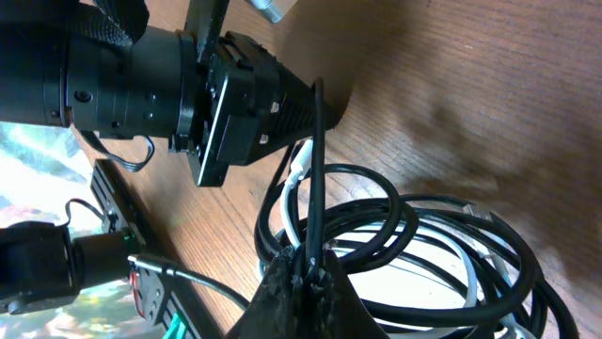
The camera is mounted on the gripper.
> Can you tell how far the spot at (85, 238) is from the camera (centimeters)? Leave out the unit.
36.2
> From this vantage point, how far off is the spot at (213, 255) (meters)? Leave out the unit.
0.330
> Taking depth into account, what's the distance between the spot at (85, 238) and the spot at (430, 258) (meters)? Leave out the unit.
0.381
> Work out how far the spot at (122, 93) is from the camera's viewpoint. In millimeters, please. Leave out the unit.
133
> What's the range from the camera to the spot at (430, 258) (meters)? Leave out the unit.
0.184
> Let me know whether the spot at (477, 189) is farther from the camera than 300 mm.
No.
